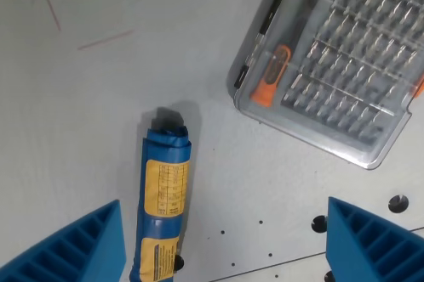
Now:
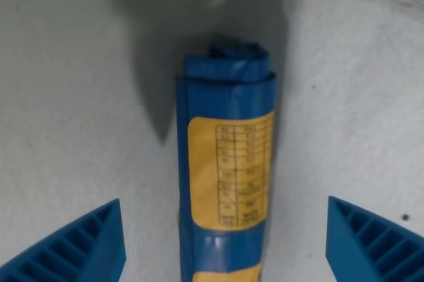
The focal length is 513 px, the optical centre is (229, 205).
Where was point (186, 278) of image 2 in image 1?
[138, 241]
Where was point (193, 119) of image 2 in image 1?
[149, 160]
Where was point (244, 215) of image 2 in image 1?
[170, 209]
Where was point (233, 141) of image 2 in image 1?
[167, 173]
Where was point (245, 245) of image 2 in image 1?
[170, 225]
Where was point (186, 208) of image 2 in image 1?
[142, 204]
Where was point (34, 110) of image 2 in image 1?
[69, 145]
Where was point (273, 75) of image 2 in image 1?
[190, 143]
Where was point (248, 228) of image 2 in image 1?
[172, 217]
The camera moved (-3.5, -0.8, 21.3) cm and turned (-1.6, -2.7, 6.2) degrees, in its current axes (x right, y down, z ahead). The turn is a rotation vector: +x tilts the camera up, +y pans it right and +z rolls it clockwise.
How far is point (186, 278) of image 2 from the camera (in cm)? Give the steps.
Match in image 1: (138, 241)
Lens distortion: small
Without the rotation = (138, 241) rotated by (1.6, 2.7, -6.2) degrees = (166, 235)
Disparity in y = 235 - 278 = -43 px
Pixels from centre = 235 - 205 = 30 px
Depth = (focal length · move down - pixels from centre · move ahead) / disparity = (513 · (-0.8) - 30 · 21.3) / (-43) = (-410.4 - 639) / (-43) = -1049.4 / (-43) = 24.4 cm
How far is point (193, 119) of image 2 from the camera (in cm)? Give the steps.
Match in image 1: (149, 160)
Lens distortion: small
Without the rotation = (149, 160) rotated by (1.6, 2.7, -6.2) degrees = (168, 153)
Disparity in y = 153 - 119 = 34 px
Pixels from centre = 153 - 205 = -52 px
Depth = (focal length · move down - pixels from centre · move ahead) / disparity = (513 · (-0.8) - (-52) · 21.3) / 34 = (-410.4 - (-1107.6)) / 34 = 697.2 / 34 = 20.5 cm
